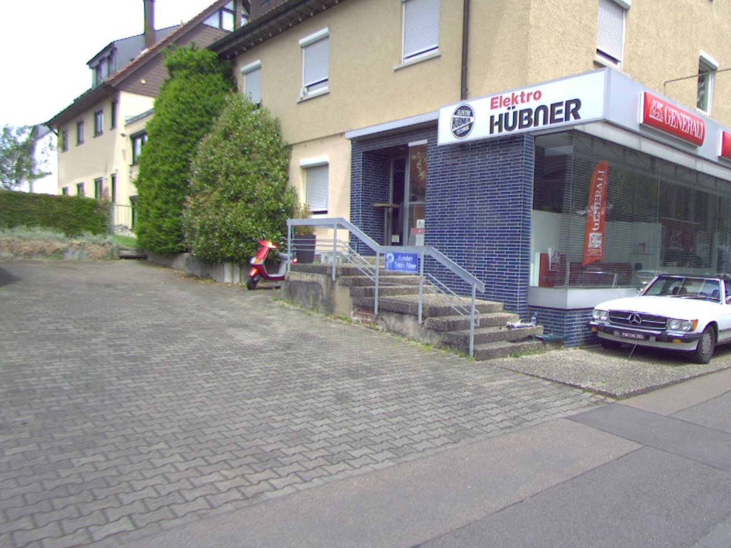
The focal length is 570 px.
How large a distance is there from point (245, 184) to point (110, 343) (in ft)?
24.3

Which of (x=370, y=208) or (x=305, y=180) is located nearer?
(x=370, y=208)

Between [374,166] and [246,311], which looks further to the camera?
[374,166]

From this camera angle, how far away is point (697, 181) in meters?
13.8

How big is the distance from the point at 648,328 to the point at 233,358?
5818mm

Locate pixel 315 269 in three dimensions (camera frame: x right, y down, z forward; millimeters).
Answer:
(-919, -74, 10934)

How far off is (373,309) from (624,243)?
5754 mm

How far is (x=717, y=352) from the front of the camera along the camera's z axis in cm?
891

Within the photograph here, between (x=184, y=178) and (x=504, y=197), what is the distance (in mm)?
9874

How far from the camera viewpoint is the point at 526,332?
8.83 meters

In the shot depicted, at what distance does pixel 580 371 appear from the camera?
275 inches

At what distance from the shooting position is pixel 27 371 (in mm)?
5935

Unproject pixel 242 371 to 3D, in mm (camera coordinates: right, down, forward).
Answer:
(-1316, 1021, 6321)

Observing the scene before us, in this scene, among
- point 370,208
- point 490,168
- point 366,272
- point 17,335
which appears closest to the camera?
point 17,335

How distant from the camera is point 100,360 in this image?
21.3ft

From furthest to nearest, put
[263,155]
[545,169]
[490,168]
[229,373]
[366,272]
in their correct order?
[545,169] > [263,155] > [366,272] > [490,168] > [229,373]

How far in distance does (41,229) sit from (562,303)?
14.6 metres

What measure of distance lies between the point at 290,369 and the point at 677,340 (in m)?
5.60

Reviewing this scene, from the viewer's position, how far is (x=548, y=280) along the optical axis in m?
9.61

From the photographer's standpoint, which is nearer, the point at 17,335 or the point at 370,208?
the point at 17,335

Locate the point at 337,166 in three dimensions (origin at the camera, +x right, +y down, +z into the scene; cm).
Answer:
(-63, -243, 1354)

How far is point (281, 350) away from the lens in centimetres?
748

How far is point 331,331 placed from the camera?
890 cm
